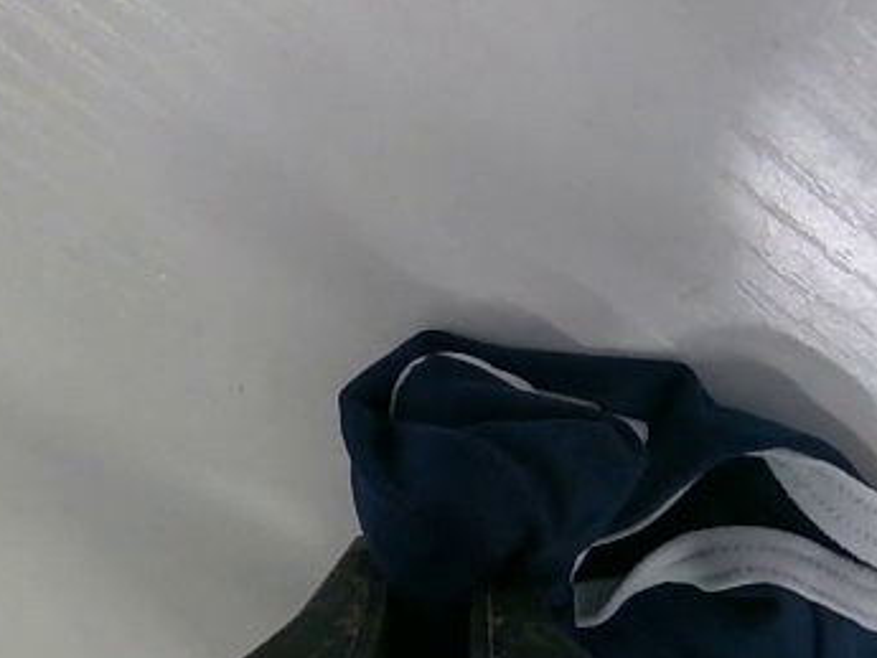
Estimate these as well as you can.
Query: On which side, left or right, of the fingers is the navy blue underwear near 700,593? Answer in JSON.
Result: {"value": "right"}
